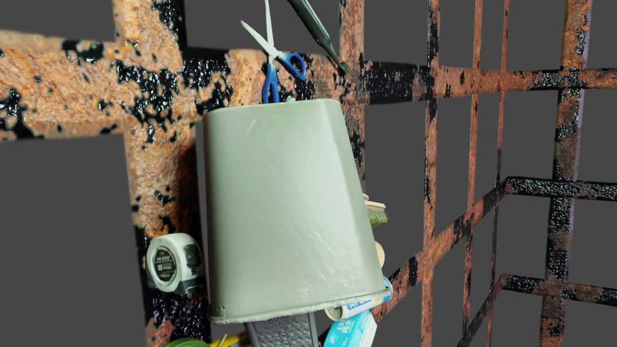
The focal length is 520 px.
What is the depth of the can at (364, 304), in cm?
96.2
